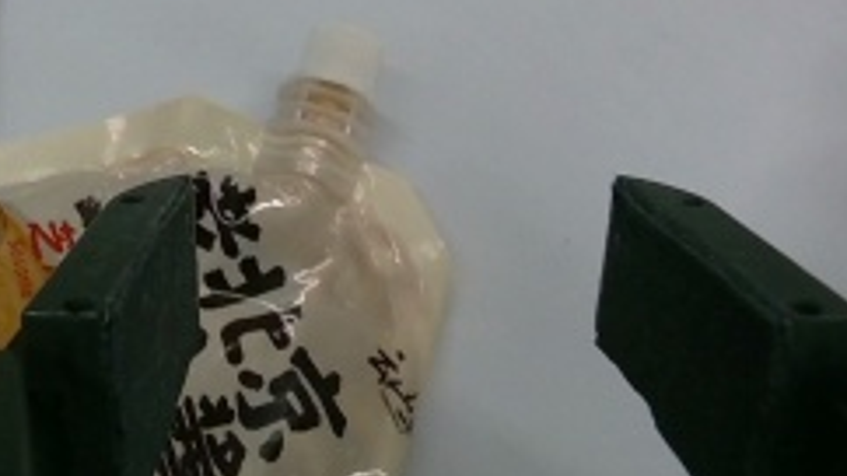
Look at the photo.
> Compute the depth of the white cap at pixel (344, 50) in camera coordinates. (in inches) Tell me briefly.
It's 7.5 inches away.
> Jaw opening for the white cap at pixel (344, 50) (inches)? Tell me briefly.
I'd say 0.7 inches.
